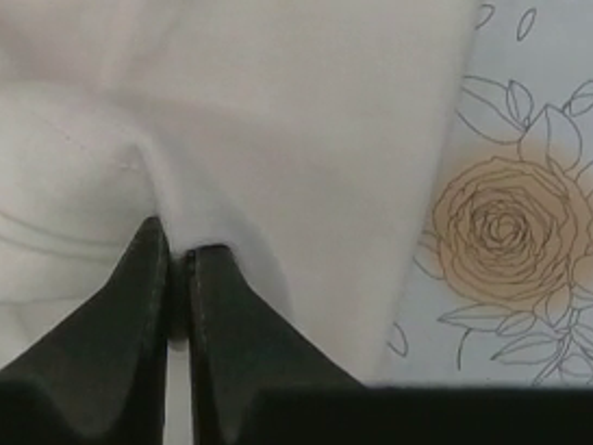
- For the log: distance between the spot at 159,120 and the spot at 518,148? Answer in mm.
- 99 mm
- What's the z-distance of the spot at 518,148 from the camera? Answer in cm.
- 23 cm
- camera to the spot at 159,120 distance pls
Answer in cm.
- 24 cm
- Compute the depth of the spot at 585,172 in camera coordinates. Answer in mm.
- 233 mm
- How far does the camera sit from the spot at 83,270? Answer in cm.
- 16 cm
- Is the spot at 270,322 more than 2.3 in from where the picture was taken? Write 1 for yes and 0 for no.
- 1
